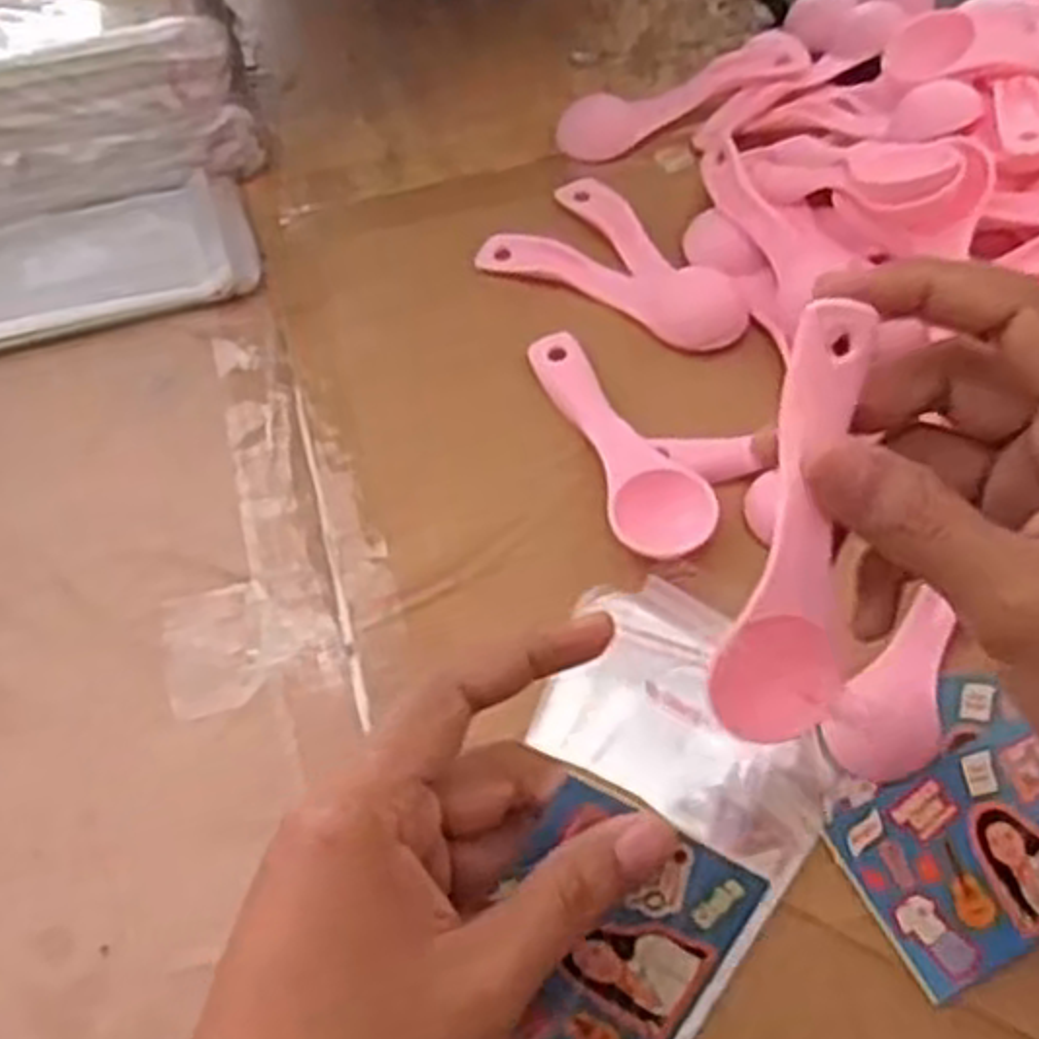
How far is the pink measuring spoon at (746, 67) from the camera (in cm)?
57.8
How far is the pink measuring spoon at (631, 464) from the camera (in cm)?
46.9
